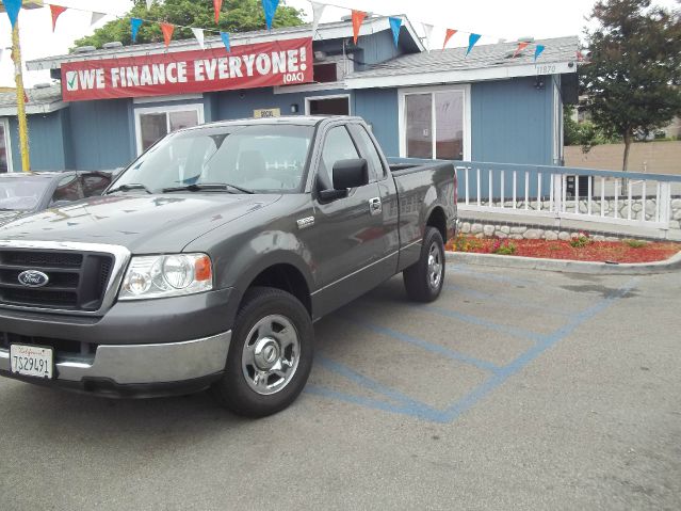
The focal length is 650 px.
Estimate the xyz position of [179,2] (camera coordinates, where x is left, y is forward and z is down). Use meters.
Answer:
(8.66, 35.02, -13.59)

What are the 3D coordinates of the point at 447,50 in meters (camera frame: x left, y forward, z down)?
(-2.88, 17.61, -5.53)

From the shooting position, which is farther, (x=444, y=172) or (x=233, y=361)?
(x=444, y=172)

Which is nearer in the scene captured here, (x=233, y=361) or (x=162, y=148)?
(x=233, y=361)

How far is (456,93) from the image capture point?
1354 cm

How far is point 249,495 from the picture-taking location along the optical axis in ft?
10.5

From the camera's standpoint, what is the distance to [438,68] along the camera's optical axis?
518 inches

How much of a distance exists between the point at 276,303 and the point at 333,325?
7.61 ft

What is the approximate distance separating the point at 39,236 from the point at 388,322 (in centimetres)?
344

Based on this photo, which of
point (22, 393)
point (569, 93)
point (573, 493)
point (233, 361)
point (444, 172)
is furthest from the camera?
point (569, 93)

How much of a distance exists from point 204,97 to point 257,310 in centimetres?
1294

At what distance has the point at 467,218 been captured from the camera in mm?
10900

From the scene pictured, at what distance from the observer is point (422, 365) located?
5043 mm

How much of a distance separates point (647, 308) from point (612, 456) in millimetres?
3509

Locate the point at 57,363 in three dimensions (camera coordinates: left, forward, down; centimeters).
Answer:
(152, 350, 58)

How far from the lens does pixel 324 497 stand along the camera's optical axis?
316cm

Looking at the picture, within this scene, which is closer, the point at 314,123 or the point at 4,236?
the point at 4,236

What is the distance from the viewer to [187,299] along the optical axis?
3468mm

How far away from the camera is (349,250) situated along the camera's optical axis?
4961 mm

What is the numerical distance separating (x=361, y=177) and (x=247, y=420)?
1.85m

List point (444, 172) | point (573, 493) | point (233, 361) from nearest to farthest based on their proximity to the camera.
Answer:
point (573, 493)
point (233, 361)
point (444, 172)

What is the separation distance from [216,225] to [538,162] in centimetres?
1047

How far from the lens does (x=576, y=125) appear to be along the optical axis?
31853mm
